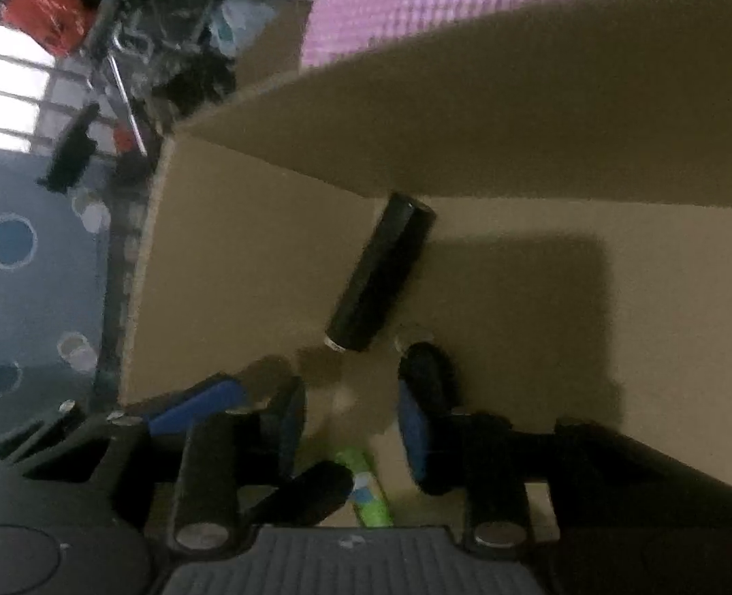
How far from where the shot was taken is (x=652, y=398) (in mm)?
144

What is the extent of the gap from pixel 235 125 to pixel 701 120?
147mm

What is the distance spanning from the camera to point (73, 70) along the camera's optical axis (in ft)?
5.622

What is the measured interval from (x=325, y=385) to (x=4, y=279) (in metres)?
1.906

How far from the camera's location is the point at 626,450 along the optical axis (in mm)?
79

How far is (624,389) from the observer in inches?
5.97

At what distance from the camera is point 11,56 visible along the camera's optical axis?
4.906ft

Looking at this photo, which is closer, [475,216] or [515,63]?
[515,63]

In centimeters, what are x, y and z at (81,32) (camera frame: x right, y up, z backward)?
(-88.7, 81.5, -124.5)

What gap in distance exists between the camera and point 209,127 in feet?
0.590

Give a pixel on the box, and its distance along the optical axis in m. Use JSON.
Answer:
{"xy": [561, 89], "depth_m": 0.094}

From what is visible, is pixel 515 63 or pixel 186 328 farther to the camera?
pixel 186 328

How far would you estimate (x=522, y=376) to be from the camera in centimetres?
18.2

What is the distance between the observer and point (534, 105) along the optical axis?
0.106 meters

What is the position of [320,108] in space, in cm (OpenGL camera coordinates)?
(-1.3, 5.5, -14.0)

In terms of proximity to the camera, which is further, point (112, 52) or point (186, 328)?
point (112, 52)

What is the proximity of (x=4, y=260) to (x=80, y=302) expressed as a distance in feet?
1.198

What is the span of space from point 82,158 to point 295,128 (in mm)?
1531
